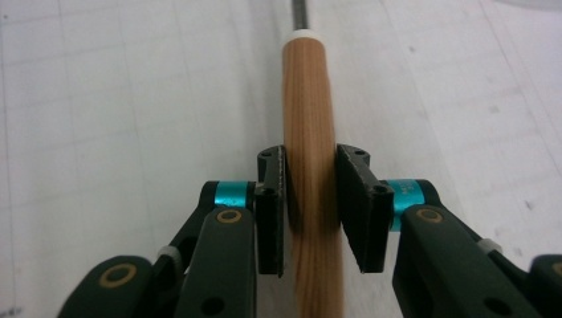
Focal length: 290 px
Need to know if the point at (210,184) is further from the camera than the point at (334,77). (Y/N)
N

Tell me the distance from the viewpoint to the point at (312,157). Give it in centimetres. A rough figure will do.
9cm

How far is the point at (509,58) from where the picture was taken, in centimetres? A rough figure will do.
13cm

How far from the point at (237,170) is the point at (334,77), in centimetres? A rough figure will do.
6cm

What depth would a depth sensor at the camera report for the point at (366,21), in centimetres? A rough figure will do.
13cm

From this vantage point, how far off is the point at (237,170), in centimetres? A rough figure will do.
11cm

